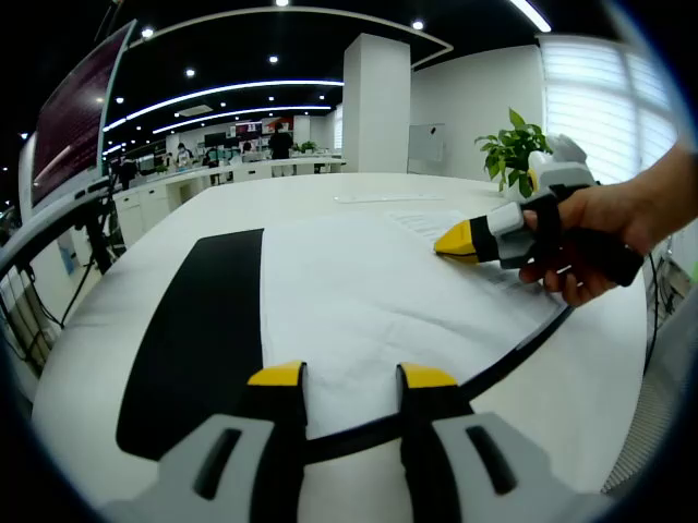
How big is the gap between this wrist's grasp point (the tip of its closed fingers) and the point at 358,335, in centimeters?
3.0

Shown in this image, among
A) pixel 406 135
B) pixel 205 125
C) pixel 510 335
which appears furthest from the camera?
pixel 205 125

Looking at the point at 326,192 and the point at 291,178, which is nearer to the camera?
the point at 326,192

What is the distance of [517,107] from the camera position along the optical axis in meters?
1.636

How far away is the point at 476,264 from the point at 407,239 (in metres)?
0.092

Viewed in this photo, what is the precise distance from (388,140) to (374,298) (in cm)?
296.6

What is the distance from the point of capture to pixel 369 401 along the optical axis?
100mm

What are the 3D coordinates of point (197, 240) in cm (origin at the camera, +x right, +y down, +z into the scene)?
(-23.8, -3.2, 29.6)

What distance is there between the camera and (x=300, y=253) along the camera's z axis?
0.252 meters

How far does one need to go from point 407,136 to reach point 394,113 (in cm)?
37.7

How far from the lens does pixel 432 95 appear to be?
9.191 feet

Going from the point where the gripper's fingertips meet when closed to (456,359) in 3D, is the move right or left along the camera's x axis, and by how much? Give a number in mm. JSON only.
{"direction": "right", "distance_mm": 59}

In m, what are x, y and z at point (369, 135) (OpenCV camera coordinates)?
(0.212, -1.540, 2.512)

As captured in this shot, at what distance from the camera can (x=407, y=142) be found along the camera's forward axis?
9.064ft

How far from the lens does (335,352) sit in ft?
0.428

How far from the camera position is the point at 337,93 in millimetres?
5167

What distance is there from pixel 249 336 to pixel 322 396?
0.229 feet

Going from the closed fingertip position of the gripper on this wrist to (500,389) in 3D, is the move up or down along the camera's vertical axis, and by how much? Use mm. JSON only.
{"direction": "down", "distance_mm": 19}

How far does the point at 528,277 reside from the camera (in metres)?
0.162

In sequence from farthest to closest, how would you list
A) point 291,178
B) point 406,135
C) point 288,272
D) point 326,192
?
point 406,135
point 291,178
point 326,192
point 288,272

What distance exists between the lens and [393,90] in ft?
7.587

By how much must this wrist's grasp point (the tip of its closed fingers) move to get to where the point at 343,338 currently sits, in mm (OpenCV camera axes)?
(-9, -9, 26)

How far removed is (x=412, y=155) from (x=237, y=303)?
3.802 meters

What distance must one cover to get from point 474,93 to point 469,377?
343.5 centimetres

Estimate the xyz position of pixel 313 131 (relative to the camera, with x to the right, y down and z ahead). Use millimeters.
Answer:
(-1184, -4023, 6228)

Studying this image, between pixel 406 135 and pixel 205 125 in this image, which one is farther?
pixel 205 125

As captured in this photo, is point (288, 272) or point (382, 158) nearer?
point (288, 272)
